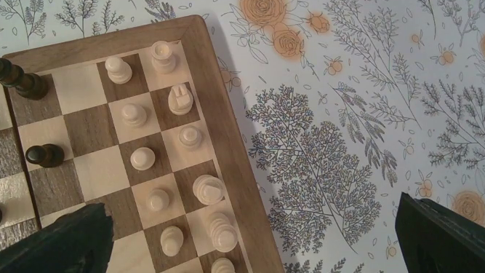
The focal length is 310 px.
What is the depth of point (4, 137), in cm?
20.4
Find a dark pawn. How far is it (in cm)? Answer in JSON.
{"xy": [3, 72], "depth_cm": 17.0}
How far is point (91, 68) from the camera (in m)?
0.224
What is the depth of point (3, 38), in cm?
23.7
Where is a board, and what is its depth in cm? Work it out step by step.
Location: (72, 120)
Edge pixels: (33, 193), (242, 143)
Apparent span = sqrt((242 - 33)^2 + (193 - 143)^2) = 215 px
Physical span ≈ 14.4 cm
Depth = focal length * physical span / apparent span = 310 * 14.4 / 215 = 20.8 cm
